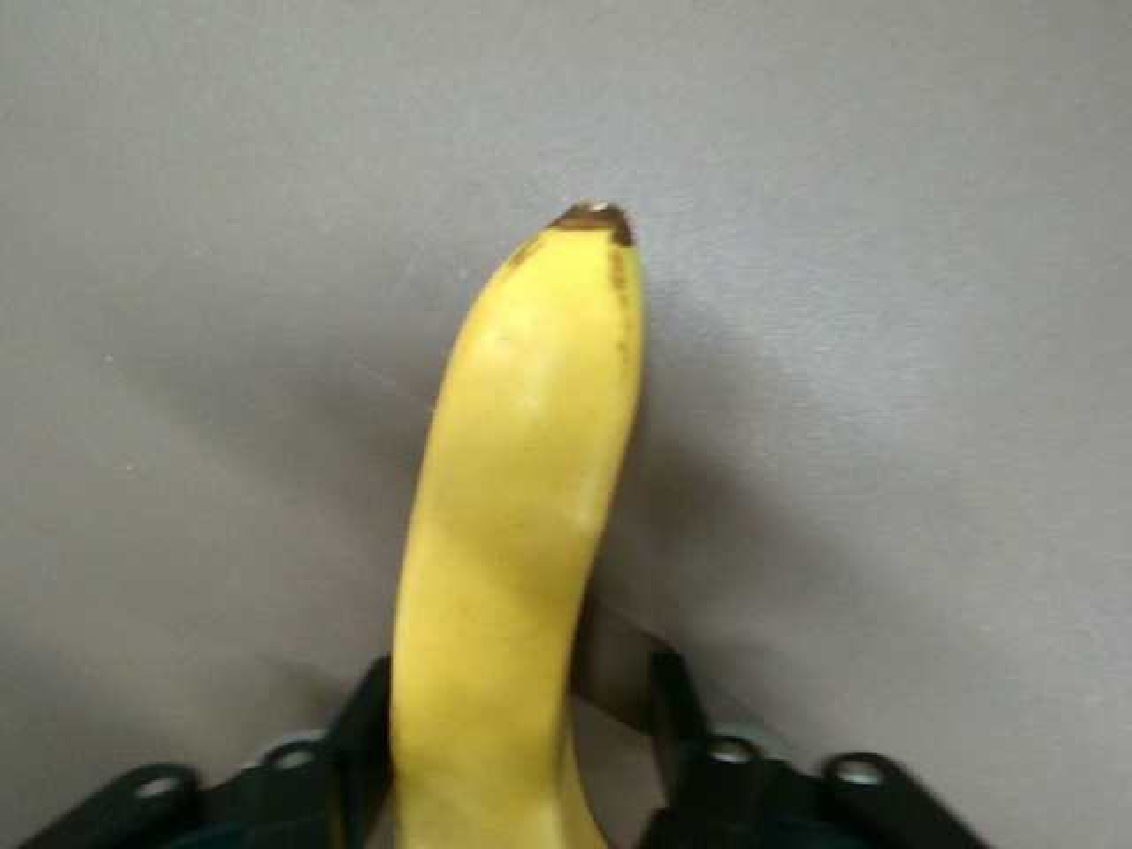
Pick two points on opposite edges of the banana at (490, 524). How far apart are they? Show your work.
Real size ≈ 3.2 cm
Edge pixels: (411, 519), (600, 533)
Size in the image = sqrt((600 - 411)^2 + (533 - 519)^2) = 190 px
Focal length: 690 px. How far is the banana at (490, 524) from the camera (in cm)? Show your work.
Distance from the camera = focal length * real size / size in the image = 690 * 3.2 / 190 = 11.6 cm
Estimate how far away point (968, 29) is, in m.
0.127
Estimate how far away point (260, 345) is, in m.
0.143
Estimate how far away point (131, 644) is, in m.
0.154
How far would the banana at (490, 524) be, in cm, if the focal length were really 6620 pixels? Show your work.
Distance from the camera = focal length * real size / size in the image = 6620 * 3.2 / 190 = 111.5 cm
